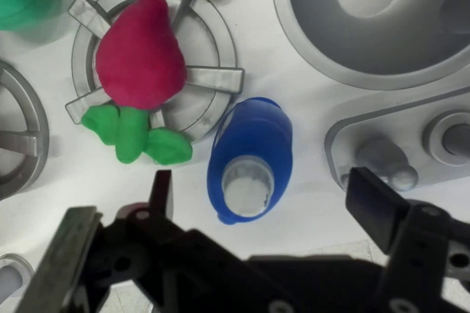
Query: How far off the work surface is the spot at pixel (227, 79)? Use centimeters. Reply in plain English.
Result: Measured up from the work surface, the spot at pixel (227, 79) is at 3.2 cm.
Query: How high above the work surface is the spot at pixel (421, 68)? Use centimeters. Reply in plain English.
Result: The spot at pixel (421, 68) is 0.0 cm above the work surface.
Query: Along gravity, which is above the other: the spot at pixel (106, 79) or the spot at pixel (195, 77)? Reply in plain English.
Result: The one that's higher is the spot at pixel (106, 79).
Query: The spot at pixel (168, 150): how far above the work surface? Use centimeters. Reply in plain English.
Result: The spot at pixel (168, 150) is 4.0 cm above the work surface.
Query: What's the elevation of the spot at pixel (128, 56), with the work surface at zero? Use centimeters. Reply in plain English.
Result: Relative to the work surface, the height of the spot at pixel (128, 56) is 6.1 cm.
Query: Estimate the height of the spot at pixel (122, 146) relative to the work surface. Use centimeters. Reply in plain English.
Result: Relative to the work surface, the height of the spot at pixel (122, 146) is 4.2 cm.
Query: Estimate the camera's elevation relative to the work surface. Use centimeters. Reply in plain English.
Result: The lens's height over the work surface is 26.7 cm.
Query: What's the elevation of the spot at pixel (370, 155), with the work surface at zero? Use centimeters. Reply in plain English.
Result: Relative to the work surface, the height of the spot at pixel (370, 155) is 3.4 cm.
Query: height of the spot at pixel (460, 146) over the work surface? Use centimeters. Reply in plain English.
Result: Measured up from the work surface, the spot at pixel (460, 146) is at 4.7 cm.
